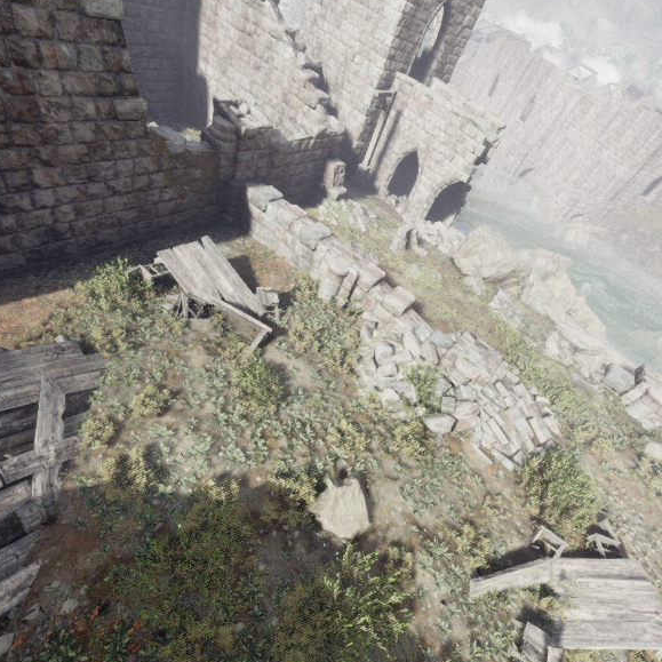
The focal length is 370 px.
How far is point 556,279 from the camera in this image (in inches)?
731

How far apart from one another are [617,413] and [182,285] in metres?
13.9

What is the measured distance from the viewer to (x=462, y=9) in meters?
17.5

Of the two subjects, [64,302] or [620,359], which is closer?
[64,302]

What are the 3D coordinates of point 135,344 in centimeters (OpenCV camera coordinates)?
(-449, 32, 856)

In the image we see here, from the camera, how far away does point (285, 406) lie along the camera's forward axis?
27.7ft

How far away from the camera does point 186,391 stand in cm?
807

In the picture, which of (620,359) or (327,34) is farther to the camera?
(327,34)

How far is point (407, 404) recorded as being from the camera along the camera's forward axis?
911cm

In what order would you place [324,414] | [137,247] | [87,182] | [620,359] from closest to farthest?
[324,414] → [87,182] → [137,247] → [620,359]

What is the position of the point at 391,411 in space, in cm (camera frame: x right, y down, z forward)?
(152, 200, 908)

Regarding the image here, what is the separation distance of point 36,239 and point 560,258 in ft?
94.8

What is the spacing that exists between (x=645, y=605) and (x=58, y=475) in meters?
10.6

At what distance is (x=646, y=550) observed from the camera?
26.6 ft

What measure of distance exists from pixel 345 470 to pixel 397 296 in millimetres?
5205

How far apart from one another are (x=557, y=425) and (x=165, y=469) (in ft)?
33.2

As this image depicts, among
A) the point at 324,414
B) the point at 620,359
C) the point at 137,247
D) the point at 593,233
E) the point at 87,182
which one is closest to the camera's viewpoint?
the point at 324,414

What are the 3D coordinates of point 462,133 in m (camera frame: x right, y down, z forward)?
(5.96, -8.93, 16.37)

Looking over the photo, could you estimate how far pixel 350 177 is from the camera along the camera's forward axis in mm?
20821

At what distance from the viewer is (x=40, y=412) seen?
6595 mm

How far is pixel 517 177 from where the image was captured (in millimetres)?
41425

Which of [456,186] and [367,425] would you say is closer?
[367,425]

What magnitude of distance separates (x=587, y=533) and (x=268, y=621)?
7118 millimetres
